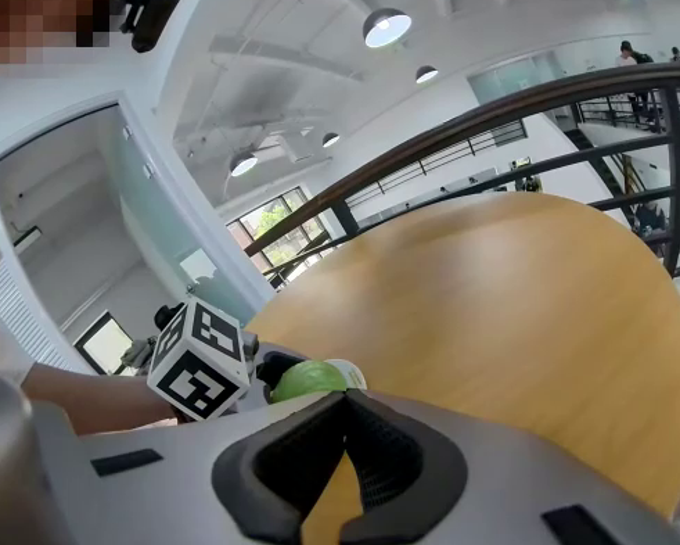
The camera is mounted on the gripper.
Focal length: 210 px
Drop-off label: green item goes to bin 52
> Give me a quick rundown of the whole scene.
The view is over a gripper at a round-ended wooden table next to a dark railing, in a bright white indoor space with hanging lamps. A person's arm is at the left by a cube with black-and-white markers, and a rounded green object is just beyond the gripper. There are also people in the background at the upper right.
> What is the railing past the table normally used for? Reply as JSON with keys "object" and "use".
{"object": "railing", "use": "keeping people from falling over an edge"}
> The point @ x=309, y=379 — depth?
roughly 21.9 centimeters
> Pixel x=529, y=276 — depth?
roughly 21.4 centimeters
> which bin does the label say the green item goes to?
Bin 52
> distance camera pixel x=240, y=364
roughly 17.1 centimeters
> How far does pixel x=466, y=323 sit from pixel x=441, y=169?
roughly 609.9 centimeters
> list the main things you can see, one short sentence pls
I can see a wooden table, a dark railing, hanging lamps, a marker cube, a green rounded object, a person's arm, a glass door and black gripper fingers.
